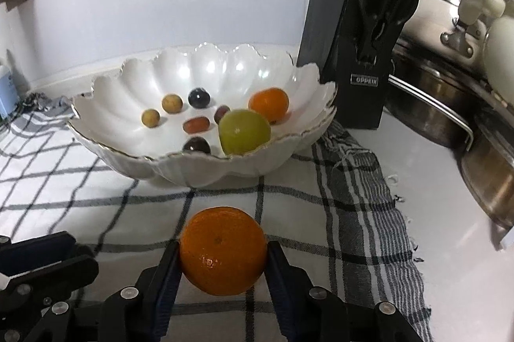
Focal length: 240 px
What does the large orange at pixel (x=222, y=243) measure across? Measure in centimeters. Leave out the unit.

4.1

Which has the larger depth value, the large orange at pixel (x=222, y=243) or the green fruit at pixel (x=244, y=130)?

green fruit

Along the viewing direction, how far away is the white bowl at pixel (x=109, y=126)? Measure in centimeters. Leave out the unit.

25.1

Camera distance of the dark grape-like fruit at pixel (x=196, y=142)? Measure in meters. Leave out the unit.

0.215

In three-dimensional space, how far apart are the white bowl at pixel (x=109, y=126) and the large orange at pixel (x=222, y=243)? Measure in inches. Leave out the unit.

8.5

